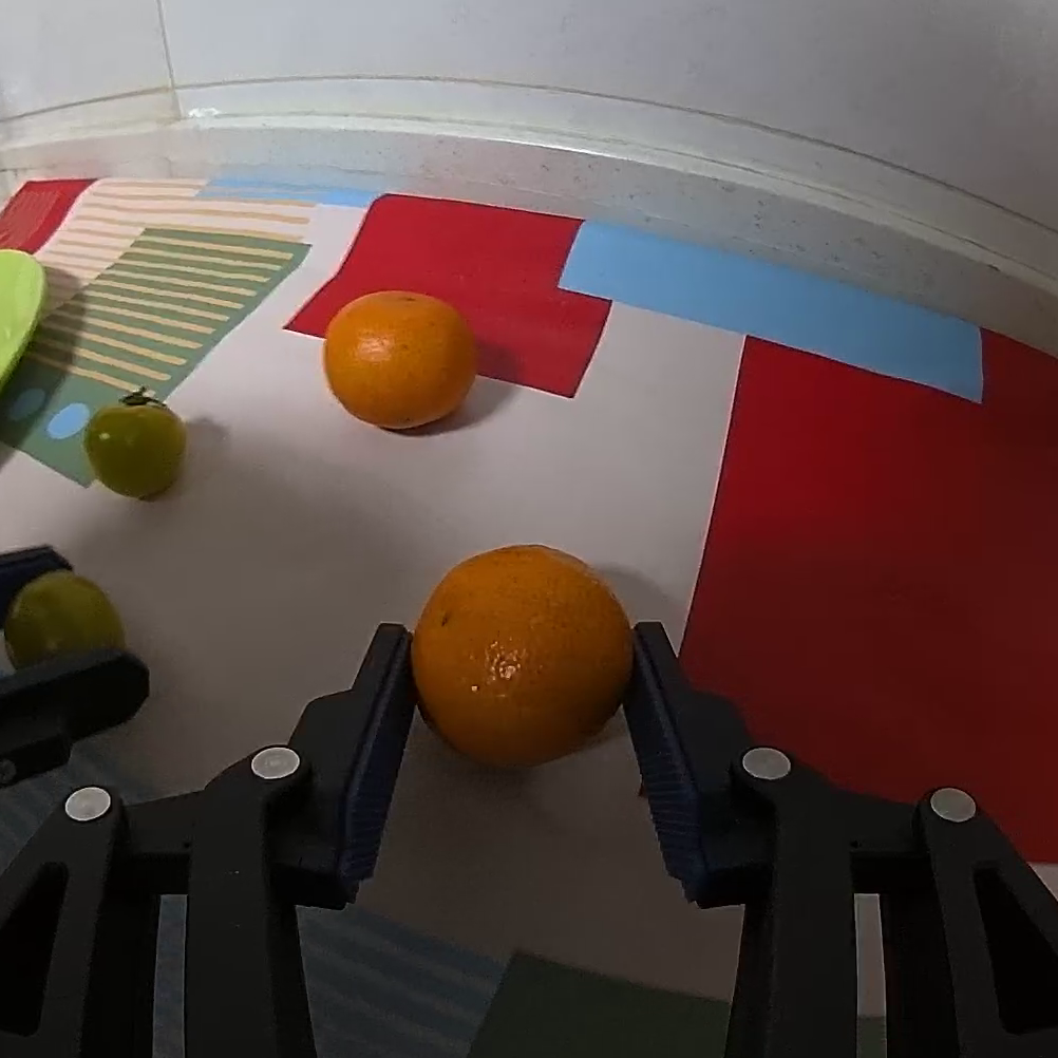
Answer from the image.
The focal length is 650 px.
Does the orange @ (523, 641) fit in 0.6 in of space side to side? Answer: no
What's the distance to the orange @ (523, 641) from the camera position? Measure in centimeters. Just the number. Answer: 9.8
